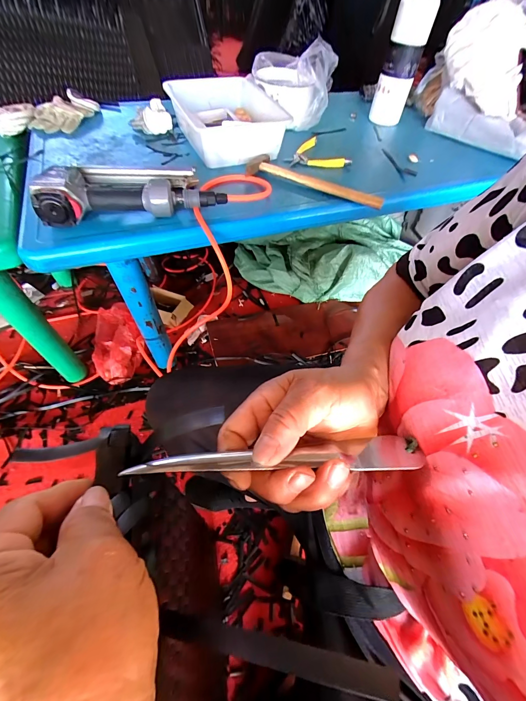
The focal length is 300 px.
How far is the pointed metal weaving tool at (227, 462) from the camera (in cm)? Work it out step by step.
Opposite edges: (123, 470), (425, 458)
Real size across the line of sight: about 18.1 cm
Size in pixels = sqrt((425 - 123)^2 + (470 - 458)^2) = 302 px
Distance from the camera = focal length * real size / size in pixels = 300 * 18.1 / 302 = 18.0 cm
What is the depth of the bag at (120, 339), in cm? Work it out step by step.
Opposite edges: (112, 305), (121, 383)
Real size across the line of sight: about 23.3 cm
Size in pixels = sqrt((121 - 112)^2 + (383 - 305)^2) = 79 px
Distance from the camera = focal length * real size / size in pixels = 300 * 23.3 / 79 = 88.5 cm
